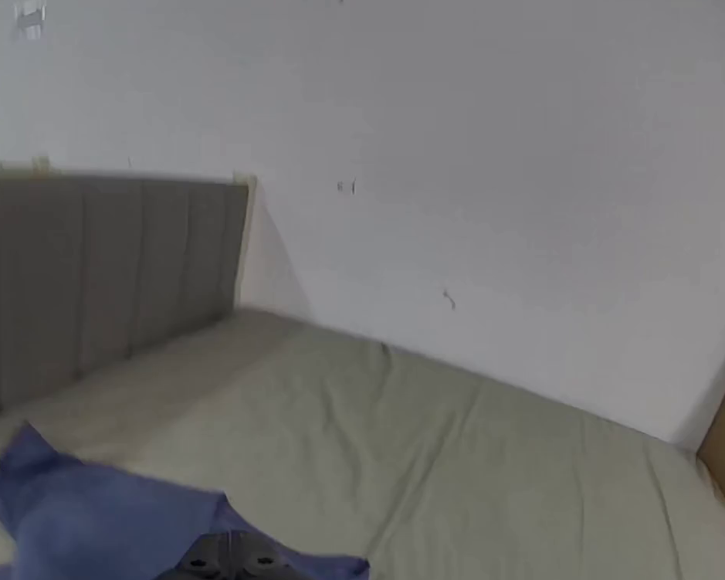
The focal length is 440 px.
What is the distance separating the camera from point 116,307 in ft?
2.218

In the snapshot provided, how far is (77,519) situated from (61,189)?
44.0cm

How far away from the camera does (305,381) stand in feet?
2.724

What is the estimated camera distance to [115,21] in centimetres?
116.5

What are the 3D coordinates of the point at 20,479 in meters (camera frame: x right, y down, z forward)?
(-0.355, 0.200, 0.333)

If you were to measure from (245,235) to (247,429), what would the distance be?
67.5 centimetres

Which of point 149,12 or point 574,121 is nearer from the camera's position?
point 574,121

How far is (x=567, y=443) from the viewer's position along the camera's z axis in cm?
86.6

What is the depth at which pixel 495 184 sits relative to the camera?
1.087m

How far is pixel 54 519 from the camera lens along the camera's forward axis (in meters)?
0.305

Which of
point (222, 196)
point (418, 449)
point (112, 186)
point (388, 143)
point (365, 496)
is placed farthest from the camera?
point (388, 143)

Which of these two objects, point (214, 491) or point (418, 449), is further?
point (418, 449)

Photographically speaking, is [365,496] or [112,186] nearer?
[365,496]

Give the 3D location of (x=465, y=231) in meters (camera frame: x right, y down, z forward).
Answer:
(0.267, -0.150, 1.120)

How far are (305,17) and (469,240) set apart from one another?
2.419 ft

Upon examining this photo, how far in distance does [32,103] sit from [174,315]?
1.208m

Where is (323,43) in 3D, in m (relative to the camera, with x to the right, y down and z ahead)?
(-0.064, -0.669, 1.095)

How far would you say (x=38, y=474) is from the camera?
0.354m

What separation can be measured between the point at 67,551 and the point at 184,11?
1431mm

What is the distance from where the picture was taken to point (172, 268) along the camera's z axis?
83.1 centimetres

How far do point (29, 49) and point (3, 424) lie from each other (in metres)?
1.609

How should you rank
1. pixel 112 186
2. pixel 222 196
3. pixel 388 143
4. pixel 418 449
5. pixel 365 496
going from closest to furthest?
pixel 365 496 < pixel 112 186 < pixel 418 449 < pixel 222 196 < pixel 388 143

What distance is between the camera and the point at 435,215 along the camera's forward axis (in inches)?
44.37
